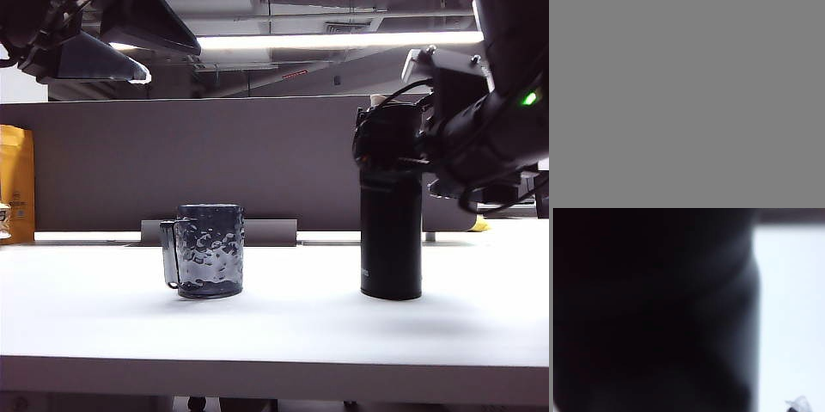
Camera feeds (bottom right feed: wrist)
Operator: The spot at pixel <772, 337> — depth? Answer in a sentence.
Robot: The depth of the spot at pixel <772, 337> is 28.7 cm.
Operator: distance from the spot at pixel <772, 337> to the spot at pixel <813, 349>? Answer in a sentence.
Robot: From the spot at pixel <772, 337> to the spot at pixel <813, 349> it is 3.7 cm.
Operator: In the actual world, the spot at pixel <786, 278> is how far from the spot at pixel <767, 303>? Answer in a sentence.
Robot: The spot at pixel <786, 278> and the spot at pixel <767, 303> sit about 5.4 cm from each other.
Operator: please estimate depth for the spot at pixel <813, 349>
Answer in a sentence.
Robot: The range from the camera to the spot at pixel <813, 349> is 26.9 cm.
